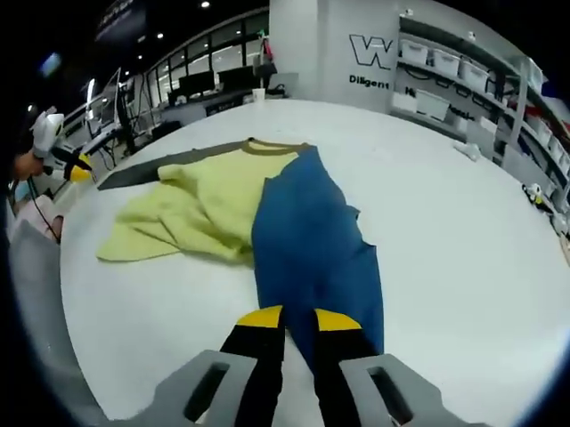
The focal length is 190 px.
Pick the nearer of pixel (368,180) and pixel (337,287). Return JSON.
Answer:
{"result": "pixel (337,287)"}
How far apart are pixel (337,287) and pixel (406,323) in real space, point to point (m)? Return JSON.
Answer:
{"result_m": 0.074}
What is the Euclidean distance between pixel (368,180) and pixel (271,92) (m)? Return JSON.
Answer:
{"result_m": 2.215}
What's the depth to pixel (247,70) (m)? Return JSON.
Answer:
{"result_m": 2.344}
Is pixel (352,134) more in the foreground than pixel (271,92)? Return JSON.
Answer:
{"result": true}
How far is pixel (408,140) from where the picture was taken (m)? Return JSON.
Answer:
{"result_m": 0.446}
